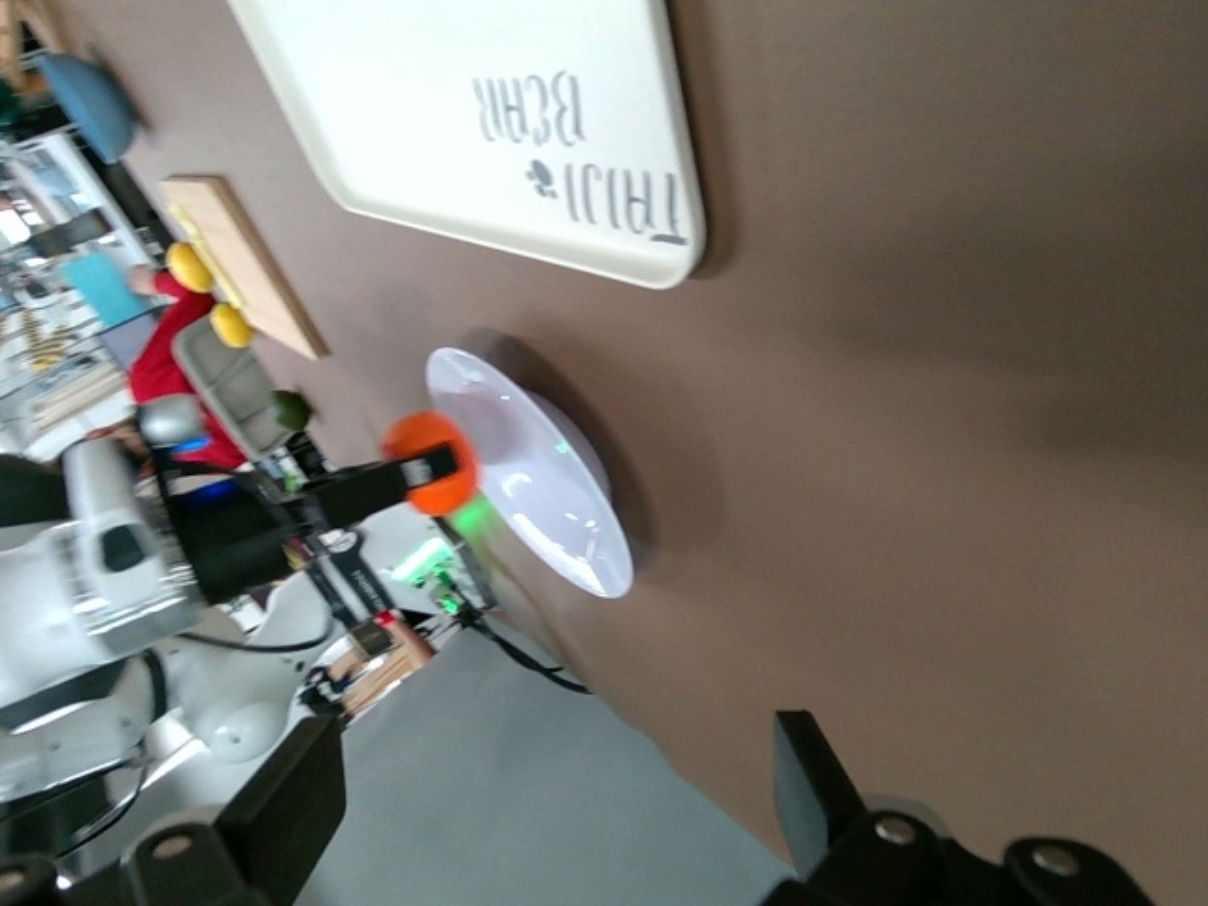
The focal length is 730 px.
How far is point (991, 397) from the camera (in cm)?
23.5
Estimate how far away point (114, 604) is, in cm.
39.4
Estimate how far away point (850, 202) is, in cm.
23.2
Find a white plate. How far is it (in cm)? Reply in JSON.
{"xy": [538, 482], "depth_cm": 58.6}
